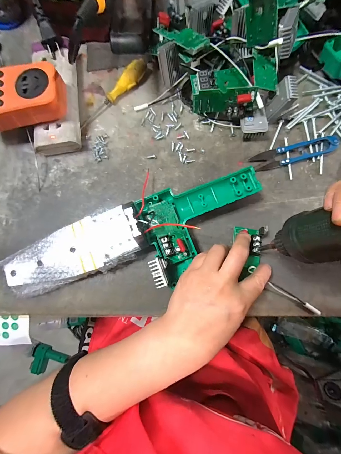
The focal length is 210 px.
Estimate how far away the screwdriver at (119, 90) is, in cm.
30.7
